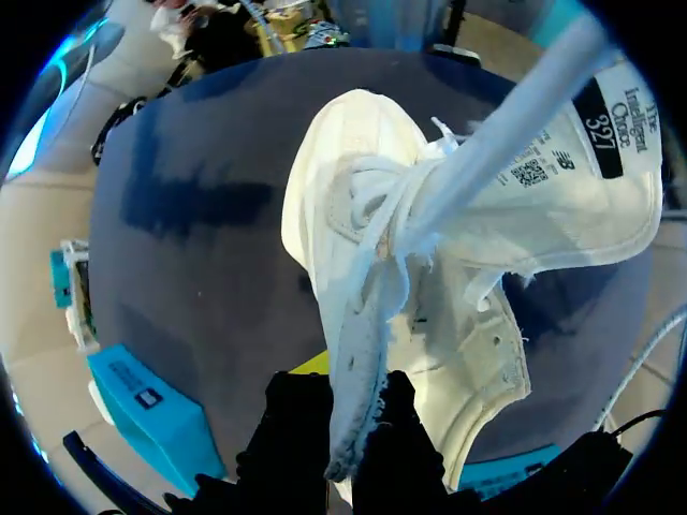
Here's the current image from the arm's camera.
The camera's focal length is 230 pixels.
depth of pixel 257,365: 28.2 cm.
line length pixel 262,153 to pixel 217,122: 12.4 cm.
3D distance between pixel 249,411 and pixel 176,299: 22.3 cm.
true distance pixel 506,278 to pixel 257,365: 34.4 cm.
